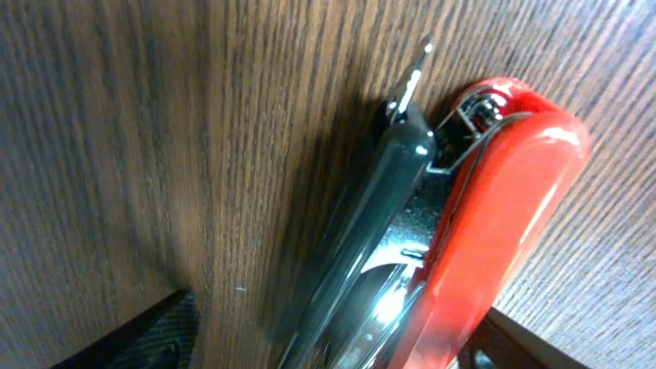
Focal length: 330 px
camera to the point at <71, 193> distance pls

It's 0.081 metres away.

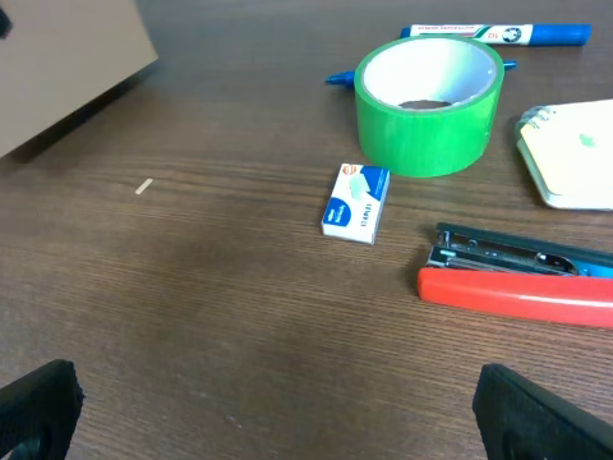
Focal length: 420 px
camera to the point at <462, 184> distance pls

It's 0.270 metres away.

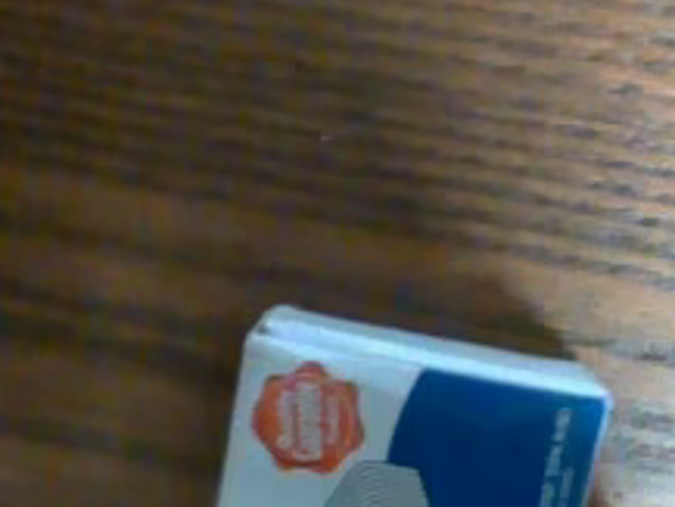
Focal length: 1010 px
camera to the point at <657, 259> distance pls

It's 0.096 metres away.

